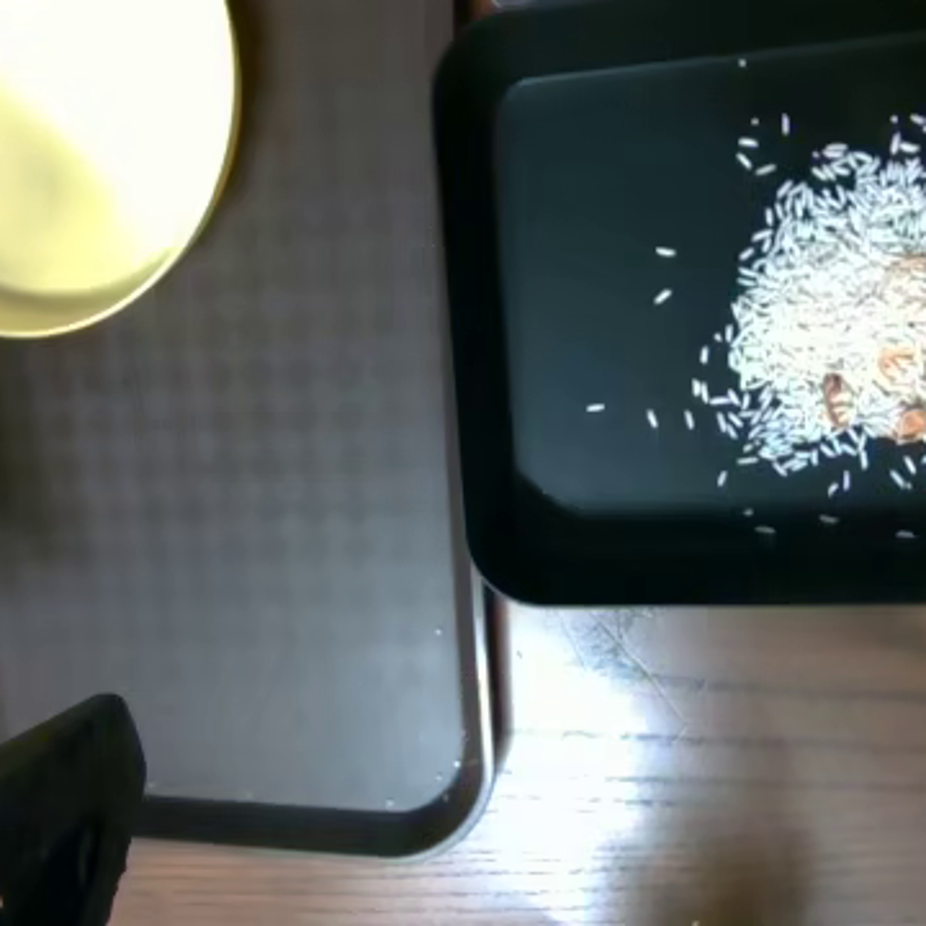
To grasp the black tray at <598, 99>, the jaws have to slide right.
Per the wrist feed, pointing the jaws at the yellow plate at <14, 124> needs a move up.
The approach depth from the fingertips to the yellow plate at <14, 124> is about 269mm.
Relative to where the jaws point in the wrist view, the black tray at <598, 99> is 65mm up.
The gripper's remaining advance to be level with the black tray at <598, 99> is 236mm.
